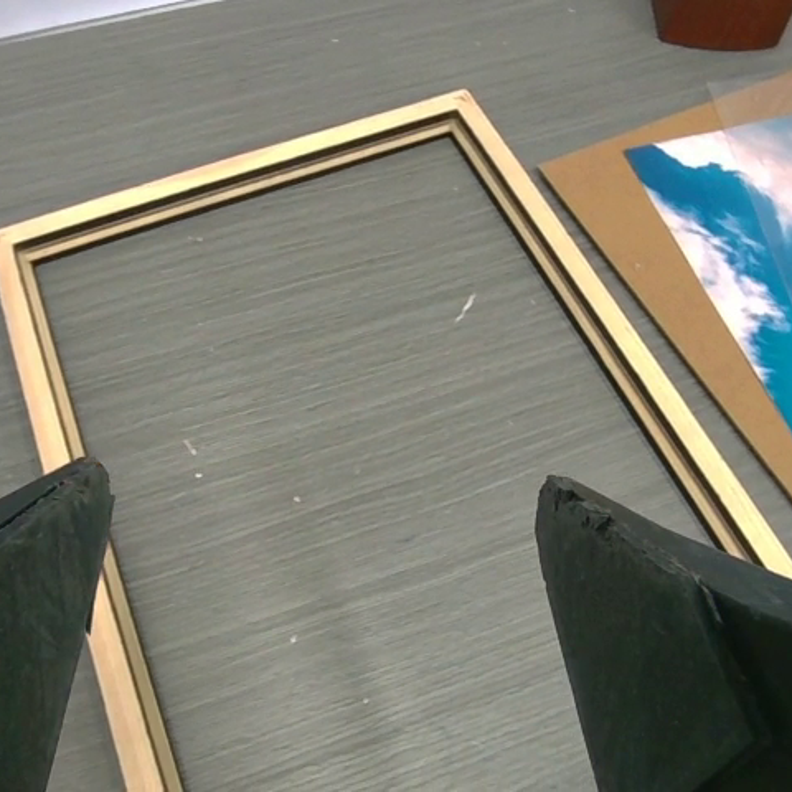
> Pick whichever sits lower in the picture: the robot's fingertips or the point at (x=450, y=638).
the point at (x=450, y=638)
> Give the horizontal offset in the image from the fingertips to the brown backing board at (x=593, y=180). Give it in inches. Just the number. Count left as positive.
-7
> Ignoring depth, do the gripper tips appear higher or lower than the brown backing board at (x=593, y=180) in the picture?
lower
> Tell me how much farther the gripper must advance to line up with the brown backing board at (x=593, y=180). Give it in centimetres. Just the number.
34
